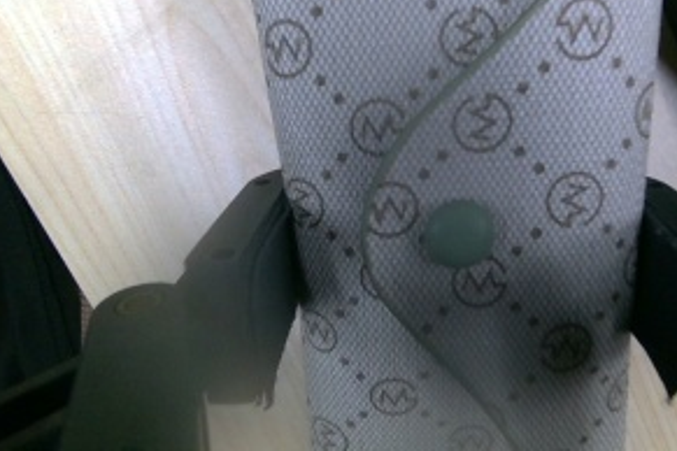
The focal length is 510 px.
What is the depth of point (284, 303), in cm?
8.2
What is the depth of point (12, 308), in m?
0.219
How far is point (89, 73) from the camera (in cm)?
13.9
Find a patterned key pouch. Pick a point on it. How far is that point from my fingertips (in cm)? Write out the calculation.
Where the fingertips would meet: at (446, 201), depth ≈ 11.2 cm
Patterned key pouch: at (454, 208), depth ≈ 7.4 cm
Forward = object depth - fingertip depth = 7.4 - 11.2 = -3.8 cm
Right of the fingertips ≈ -0.2 cm
Down from the fingertips ≈ -0.1 cm
Distance = √(forward² + right² + down²) = √((-3.8)² + (-0.2)² + (-0.1)²) = 3.8 cm
